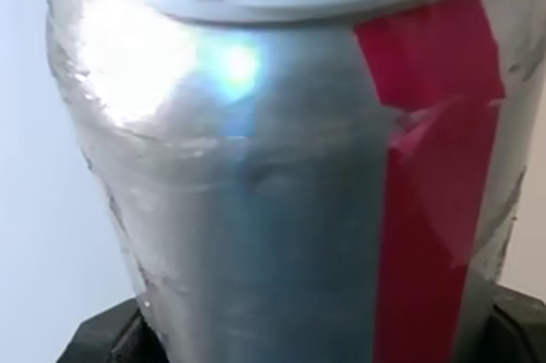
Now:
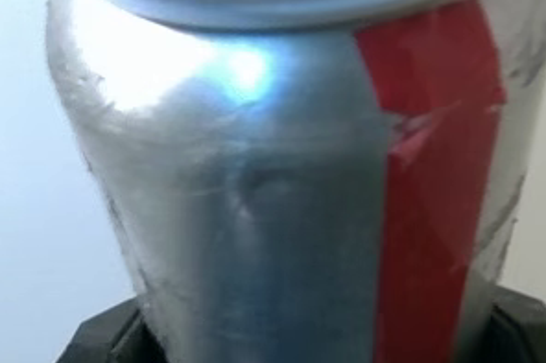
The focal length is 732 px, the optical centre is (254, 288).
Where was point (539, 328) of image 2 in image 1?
on the gripper
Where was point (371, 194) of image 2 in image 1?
on the gripper
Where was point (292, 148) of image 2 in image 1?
moved
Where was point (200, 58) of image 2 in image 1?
moved
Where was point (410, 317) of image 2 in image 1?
on the gripper
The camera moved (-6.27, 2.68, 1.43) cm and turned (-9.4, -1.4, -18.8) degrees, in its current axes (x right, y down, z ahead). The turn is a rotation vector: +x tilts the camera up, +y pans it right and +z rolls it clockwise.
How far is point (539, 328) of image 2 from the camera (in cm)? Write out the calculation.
In image 1: it moves with the camera, so can't triangulate
Depth by eye ≈ 9.8 cm
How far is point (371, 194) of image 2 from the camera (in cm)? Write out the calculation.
In image 1: it moves with the camera, so can't triangulate
Depth by eye ≈ 6.8 cm
